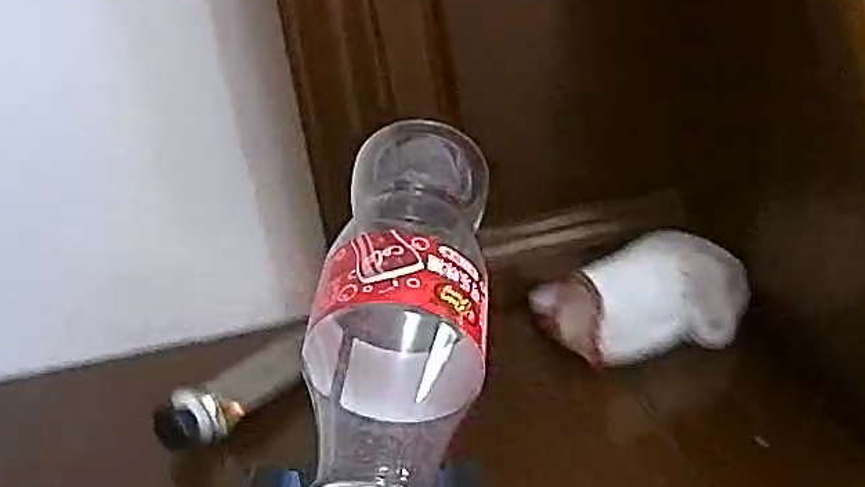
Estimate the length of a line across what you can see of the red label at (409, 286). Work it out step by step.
True size ≈ 2.8 cm
Edges: (324, 271), (487, 301)
Size in the image = √((487 - 324)² + (301 - 271)²) = 166 px
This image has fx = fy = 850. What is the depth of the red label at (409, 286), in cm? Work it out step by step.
Depth = focal length · true size / size in the image = 850 · 2.8 / 166 = 14.3 cm
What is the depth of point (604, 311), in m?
0.31
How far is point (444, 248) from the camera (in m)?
0.15
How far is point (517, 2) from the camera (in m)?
0.35
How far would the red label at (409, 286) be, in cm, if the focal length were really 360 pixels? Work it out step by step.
Depth = focal length · true size / size in the image = 360 · 2.8 / 166 = 6.1 cm
